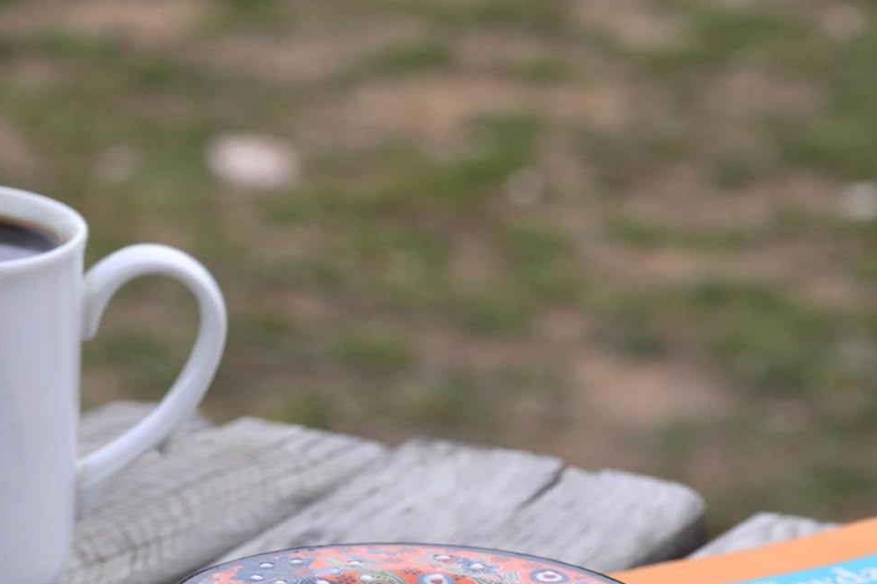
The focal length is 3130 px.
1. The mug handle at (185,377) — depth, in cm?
77.8 cm
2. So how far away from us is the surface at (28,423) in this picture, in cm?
71.5 cm
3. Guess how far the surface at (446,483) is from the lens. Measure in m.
0.831 m
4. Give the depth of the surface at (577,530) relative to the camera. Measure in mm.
801 mm
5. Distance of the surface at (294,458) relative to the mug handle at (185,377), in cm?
8.1 cm
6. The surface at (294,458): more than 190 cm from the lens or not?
no
